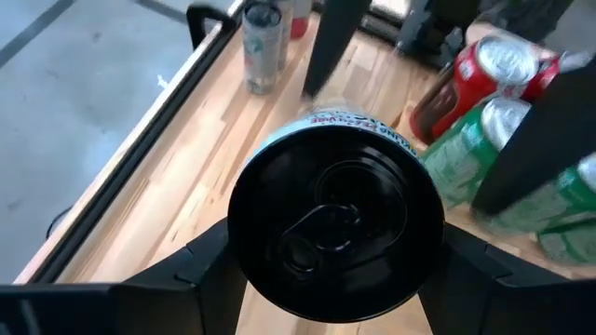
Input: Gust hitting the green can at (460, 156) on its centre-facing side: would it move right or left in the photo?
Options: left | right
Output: right
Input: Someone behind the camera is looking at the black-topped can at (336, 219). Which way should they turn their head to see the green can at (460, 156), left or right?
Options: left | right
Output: right
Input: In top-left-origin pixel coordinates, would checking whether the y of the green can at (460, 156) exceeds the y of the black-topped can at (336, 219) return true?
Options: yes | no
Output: no
